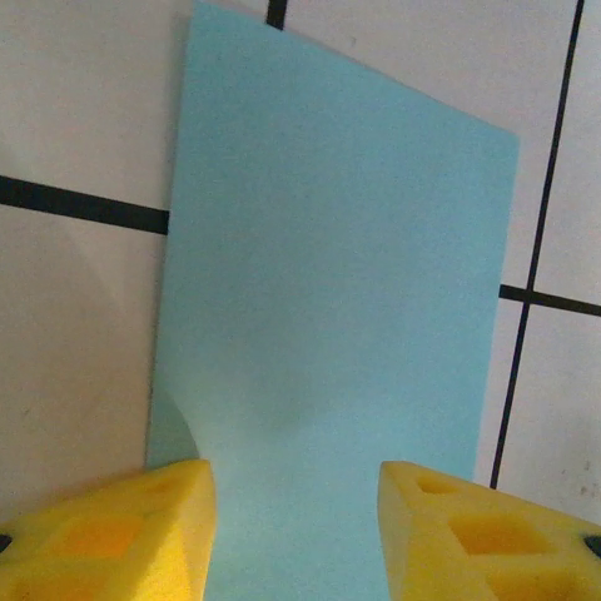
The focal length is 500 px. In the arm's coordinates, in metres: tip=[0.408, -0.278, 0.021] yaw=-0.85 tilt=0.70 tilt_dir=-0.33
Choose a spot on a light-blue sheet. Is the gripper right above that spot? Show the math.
Light-blue sheet: pixel (342, 200)
Going straight down, the gripper lands at: (261, 462)
Offset right in the picture: about 0.021 m
Offset up in the picture: about 0.054 m
Picture right, in the arm's axes = (cos(yaw), sin(yaw)) = (cos(-0.85), sin(-0.85)) = (0.660, -0.751)
Picture up, in the arm's axes = (-sin(yaw), cos(yaw)) = (0.751, 0.660)
Move = offset right * picture right + offset up * picture up = 0.021 * (0.660, -0.751) + 0.054 * (0.751, 0.660) = (0.054, 0.020) m
Goal = tip + move = (0.408, -0.278) + (0.054, 0.020) = (0.462, -0.258) m
Length of the move = sqrt(0.054^2 + 0.020^2) = 0.058 m
Lined up (within 0.02 m)? 0.058 >= 0.02, so no
